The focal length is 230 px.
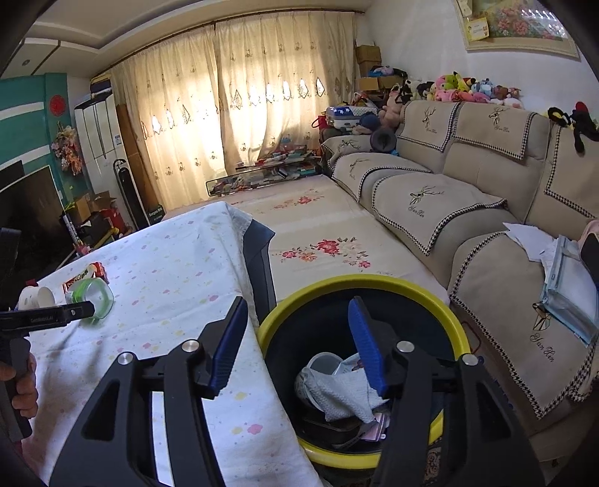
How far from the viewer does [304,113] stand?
7.915ft

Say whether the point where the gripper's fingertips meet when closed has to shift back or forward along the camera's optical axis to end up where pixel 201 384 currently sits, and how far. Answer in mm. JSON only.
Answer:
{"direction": "back", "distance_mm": 70}

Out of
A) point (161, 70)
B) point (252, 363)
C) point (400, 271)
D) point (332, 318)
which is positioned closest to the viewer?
point (252, 363)

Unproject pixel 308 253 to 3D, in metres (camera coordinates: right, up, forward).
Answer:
(0.058, -0.043, 1.192)

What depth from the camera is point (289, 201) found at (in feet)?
6.103

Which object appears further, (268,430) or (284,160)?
(284,160)

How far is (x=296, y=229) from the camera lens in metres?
1.438

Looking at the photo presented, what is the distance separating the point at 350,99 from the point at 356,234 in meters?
2.018

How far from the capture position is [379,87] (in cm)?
180.8

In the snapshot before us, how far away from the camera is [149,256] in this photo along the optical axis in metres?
0.324

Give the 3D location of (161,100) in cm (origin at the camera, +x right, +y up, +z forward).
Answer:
(-159.1, 170.4, 196.0)

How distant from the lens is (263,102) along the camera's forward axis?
7.446 feet

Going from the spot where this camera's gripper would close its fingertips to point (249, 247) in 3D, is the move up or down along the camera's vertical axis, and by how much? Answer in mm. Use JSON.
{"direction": "up", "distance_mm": 33}

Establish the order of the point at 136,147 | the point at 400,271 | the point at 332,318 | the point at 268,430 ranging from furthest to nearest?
1. the point at 136,147
2. the point at 400,271
3. the point at 332,318
4. the point at 268,430

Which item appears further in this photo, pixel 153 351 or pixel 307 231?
pixel 307 231

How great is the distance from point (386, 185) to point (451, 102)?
95.5 centimetres

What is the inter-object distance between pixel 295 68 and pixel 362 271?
2.442 m

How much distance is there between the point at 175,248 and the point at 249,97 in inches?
100.82

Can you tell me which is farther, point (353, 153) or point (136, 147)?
point (136, 147)

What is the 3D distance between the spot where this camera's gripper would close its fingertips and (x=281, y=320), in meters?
0.142

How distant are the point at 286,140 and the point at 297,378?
269.1cm

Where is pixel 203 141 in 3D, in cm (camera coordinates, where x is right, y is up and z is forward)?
(-111.7, 123.6, 237.5)

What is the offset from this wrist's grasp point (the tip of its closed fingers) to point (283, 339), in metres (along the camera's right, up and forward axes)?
(-0.018, -0.077, 0.131)

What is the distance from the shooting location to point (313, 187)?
6.765 ft

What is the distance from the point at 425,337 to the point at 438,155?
60.83 inches

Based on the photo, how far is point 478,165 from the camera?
960 mm

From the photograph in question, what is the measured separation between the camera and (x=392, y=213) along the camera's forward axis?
1.100 m
